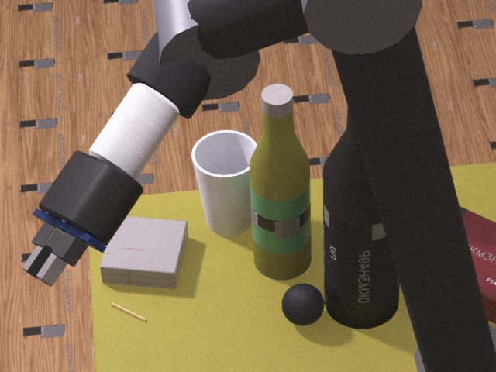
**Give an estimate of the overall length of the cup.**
Measured along its longest side, the cup is about 0.4 feet.

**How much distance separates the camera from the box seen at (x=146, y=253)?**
The box seen at (x=146, y=253) is at a depth of 6.4 feet.

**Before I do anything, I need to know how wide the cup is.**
Width-wise, the cup comes in at 0.2 feet.

